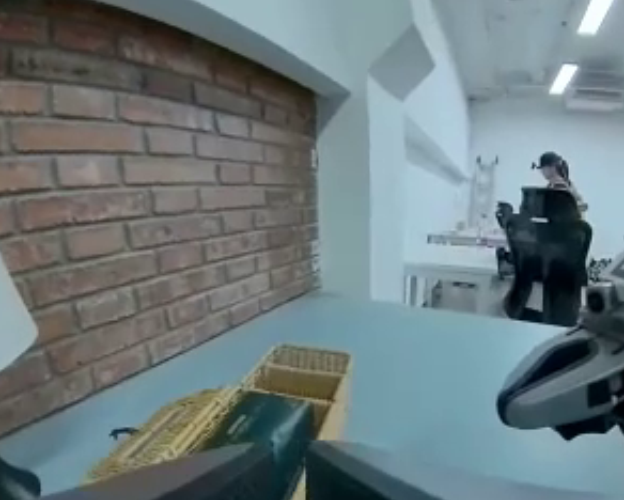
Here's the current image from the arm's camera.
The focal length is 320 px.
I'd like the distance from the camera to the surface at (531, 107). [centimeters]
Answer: The surface at (531, 107) sits about 474.4 cm away.
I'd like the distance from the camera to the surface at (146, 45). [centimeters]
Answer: The surface at (146, 45) sits about 53.6 cm away.
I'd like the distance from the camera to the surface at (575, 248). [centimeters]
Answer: The surface at (575, 248) sits about 143.3 cm away.
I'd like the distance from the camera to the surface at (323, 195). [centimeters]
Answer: The surface at (323, 195) sits about 112.8 cm away.
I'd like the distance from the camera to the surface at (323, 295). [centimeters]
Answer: The surface at (323, 295) sits about 106.0 cm away.
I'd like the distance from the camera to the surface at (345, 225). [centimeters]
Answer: The surface at (345, 225) sits about 110.7 cm away.
